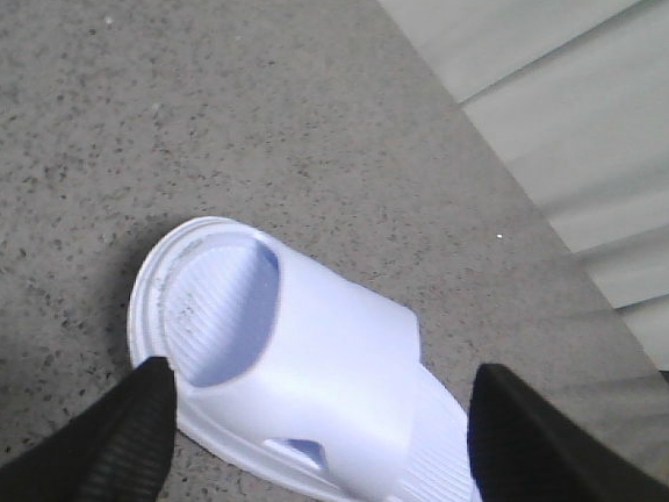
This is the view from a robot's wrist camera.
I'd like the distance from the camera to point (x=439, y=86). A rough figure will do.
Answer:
In camera coordinates, point (x=439, y=86) has a depth of 21 inches.
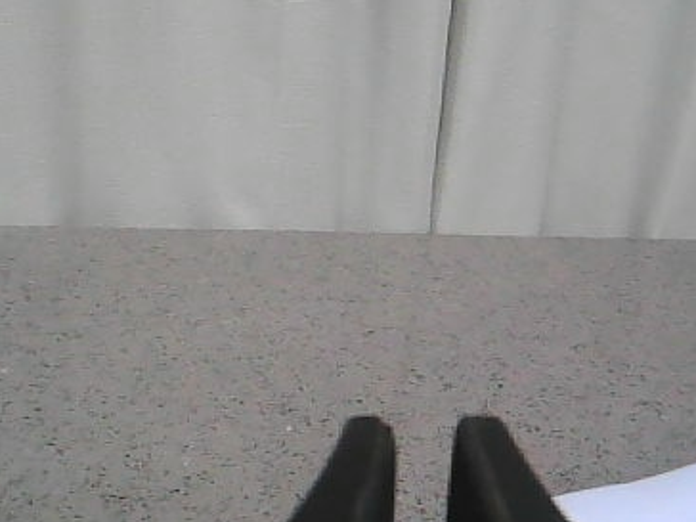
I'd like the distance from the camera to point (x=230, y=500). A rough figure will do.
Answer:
In camera coordinates, point (x=230, y=500) has a depth of 15 inches.
